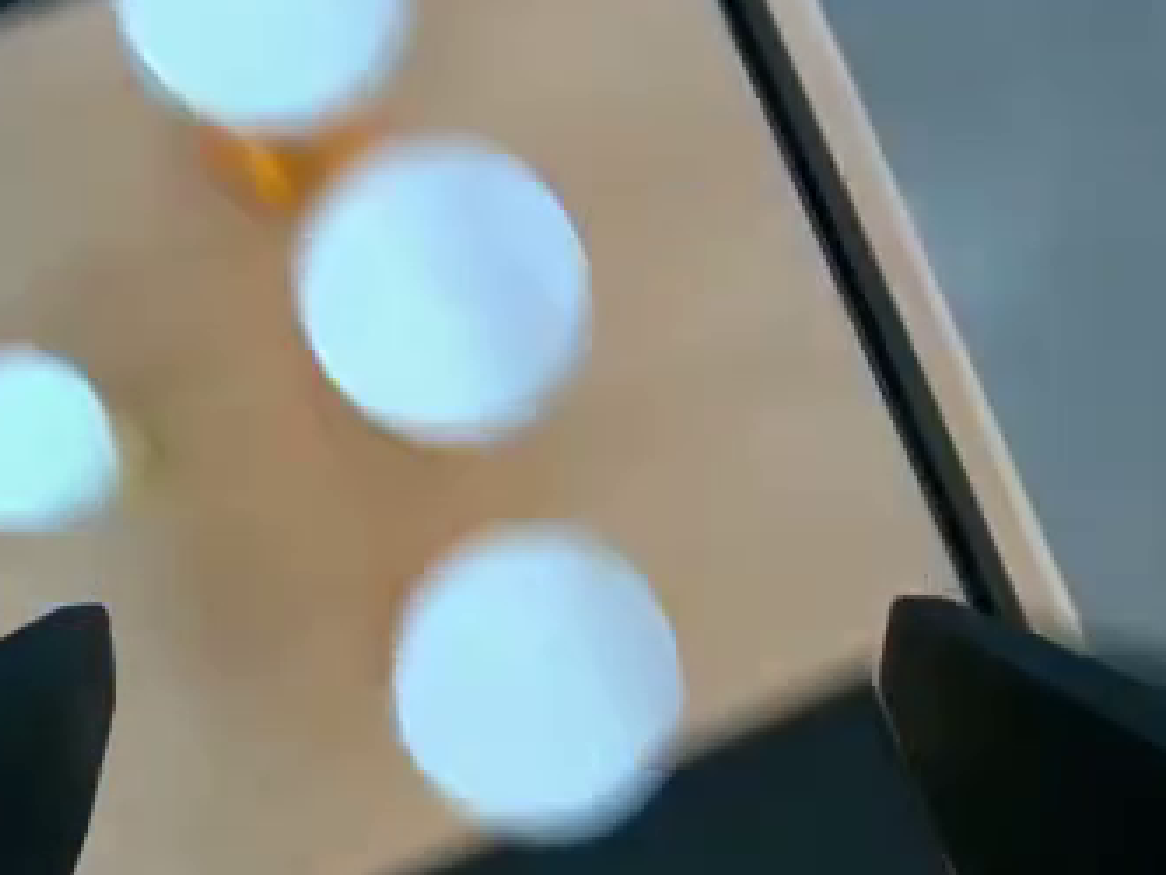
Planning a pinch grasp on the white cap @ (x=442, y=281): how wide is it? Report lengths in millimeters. 45 millimeters.
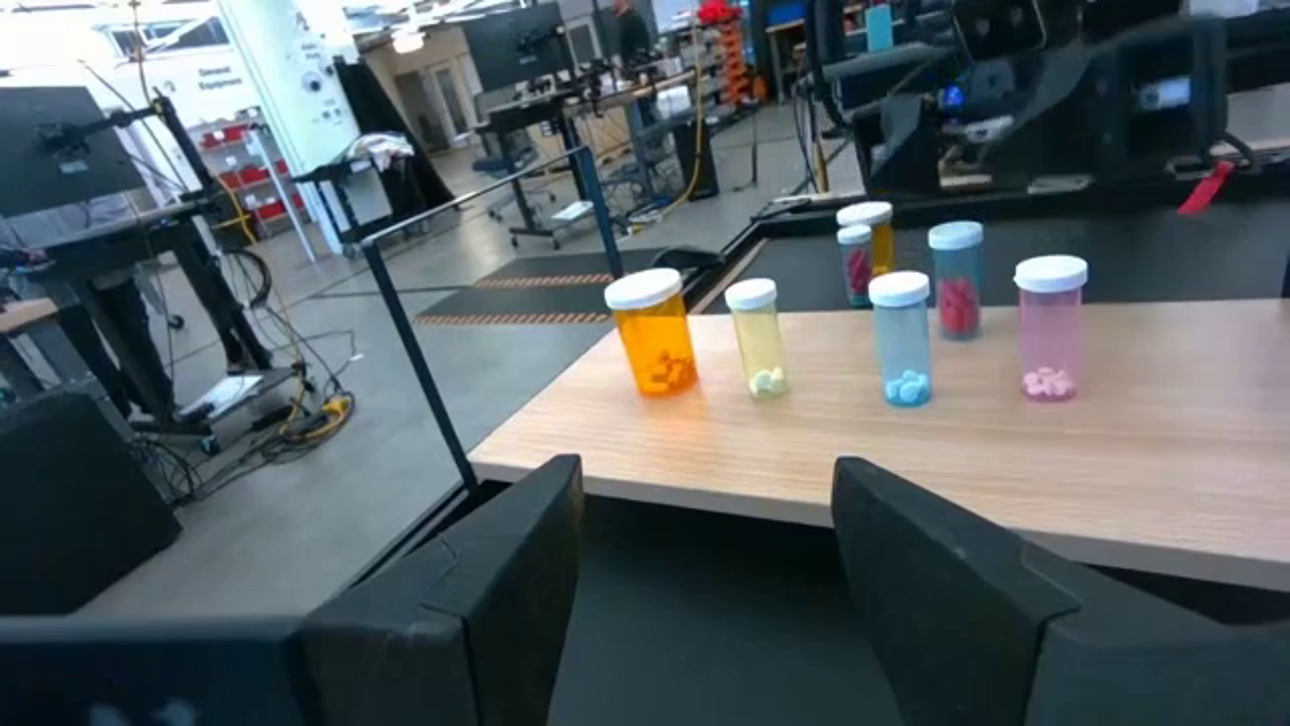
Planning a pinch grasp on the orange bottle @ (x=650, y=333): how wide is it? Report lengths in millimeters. 40 millimeters.
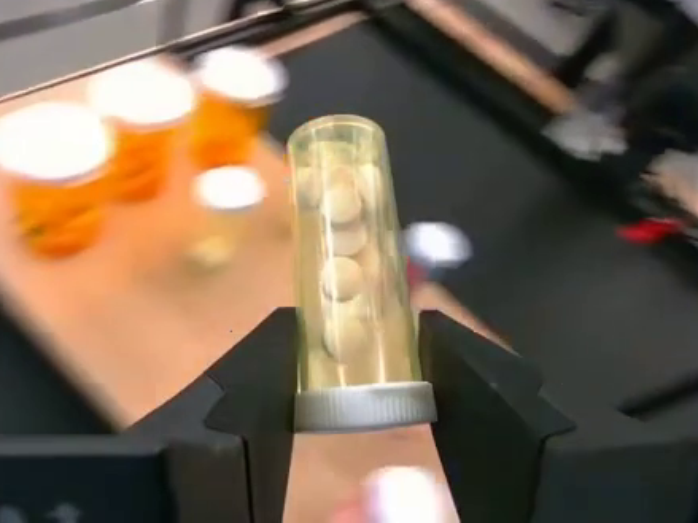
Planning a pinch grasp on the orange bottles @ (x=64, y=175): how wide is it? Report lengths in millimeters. 49 millimeters.
